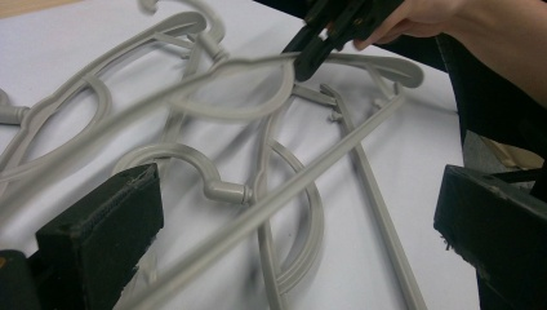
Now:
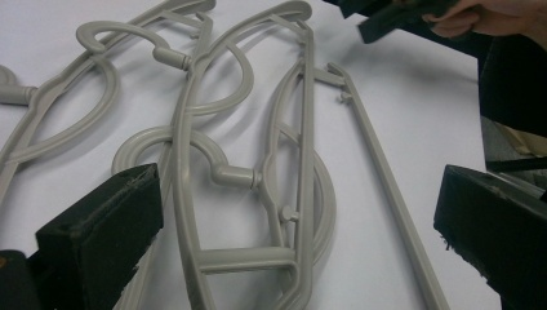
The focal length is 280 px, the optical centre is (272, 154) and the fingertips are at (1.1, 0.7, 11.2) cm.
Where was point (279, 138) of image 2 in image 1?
[271, 156]
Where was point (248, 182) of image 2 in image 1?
[239, 198]
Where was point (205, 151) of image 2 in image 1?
[199, 167]
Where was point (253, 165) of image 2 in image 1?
[244, 182]
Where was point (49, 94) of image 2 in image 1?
[41, 114]
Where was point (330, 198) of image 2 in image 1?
[319, 214]
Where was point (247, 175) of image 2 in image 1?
[238, 190]
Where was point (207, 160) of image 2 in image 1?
[200, 176]
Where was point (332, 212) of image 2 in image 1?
[319, 229]
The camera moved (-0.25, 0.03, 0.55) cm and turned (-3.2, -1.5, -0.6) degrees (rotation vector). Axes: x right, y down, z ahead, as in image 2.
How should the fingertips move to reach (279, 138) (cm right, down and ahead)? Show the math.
In image 1: (271, 156)
Lens distortion: small
Without the rotation = (271, 156) rotated by (3.2, 1.5, 0.6) degrees = (278, 140)
Disparity in y = 140 - 138 = 2 px, too small to triangulate
Depth by eye ≈ 22.7 cm
Right of the camera = (x - centre x) × depth / focal length = (279 - 272) × 22.7 / 280 = 0.6 cm
Down from the camera = (y - centre y) × depth / focal length = (138 - 154) × 22.7 / 280 = -1.3 cm
Offset = (right, down, depth) - fingertips = (0.6, -1.3, 22.7) - (1.1, 0.7, 11.2) = (-0.5, -2.0, 11.5) cm
Would the fingertips close on that exact spot? no
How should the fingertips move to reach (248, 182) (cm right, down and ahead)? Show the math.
In image 1: (239, 198)
Lens distortion: small
Without the rotation = (239, 198) rotated by (3.2, 1.5, 0.6) degrees = (246, 182)
Disparity in x = 246 - 248 = -2 px, too small to triangulate
Depth by eye ≈ 17.0 cm
Right of the camera = (x - centre x) × depth / focal length = (248 - 272) × 17.0 / 280 = -1.5 cm
Down from the camera = (y - centre y) × depth / focal length = (182 - 154) × 17.0 / 280 = 1.7 cm
Offset = (right, down, depth) - fingertips = (-1.5, 1.7, 17.0) - (1.1, 0.7, 11.2) = (-2.6, 1.0, 5.8) cm
Would the fingertips close on that exact spot? no
